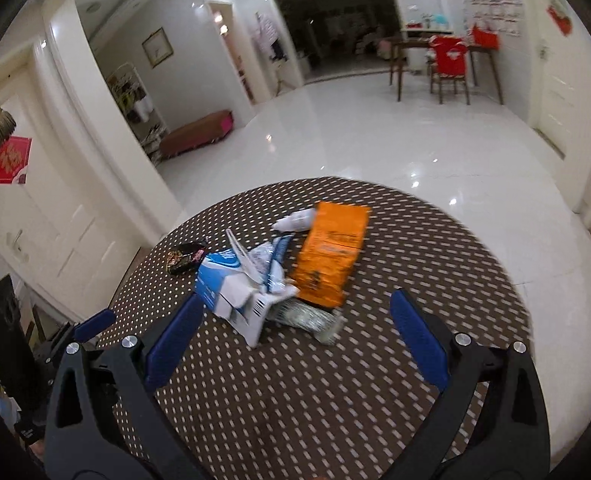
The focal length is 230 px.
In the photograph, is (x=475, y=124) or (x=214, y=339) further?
(x=475, y=124)

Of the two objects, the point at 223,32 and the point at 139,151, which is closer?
the point at 139,151

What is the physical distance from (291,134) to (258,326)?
2312mm

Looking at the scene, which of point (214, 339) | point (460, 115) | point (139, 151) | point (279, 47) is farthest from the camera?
point (279, 47)

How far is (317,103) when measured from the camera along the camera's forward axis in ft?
8.90

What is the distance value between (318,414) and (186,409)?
0.14 metres

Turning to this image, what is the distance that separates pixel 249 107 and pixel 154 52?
68.41 inches

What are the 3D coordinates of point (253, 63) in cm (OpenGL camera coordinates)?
(-71.5, 292.1, -305.6)

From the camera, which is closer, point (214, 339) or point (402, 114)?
point (214, 339)

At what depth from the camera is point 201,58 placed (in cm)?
216.8

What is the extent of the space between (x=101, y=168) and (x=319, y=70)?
4.50 m

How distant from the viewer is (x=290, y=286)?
0.21 meters

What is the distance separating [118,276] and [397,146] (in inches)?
96.51

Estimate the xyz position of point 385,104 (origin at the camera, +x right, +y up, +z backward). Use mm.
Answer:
(1020, 1505, -2169)

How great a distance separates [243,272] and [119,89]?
419.7cm

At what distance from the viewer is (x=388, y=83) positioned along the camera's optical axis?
269.2 cm

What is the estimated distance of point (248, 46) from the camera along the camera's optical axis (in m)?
2.81

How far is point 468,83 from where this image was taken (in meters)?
2.21

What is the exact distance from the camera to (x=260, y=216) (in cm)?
33.0

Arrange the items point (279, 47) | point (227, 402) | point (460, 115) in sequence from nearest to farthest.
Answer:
point (227, 402) → point (460, 115) → point (279, 47)

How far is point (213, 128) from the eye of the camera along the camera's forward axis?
8.590 feet

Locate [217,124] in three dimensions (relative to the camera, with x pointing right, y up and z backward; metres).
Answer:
(-0.989, 1.433, -2.575)

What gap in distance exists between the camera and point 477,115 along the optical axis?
1603 mm
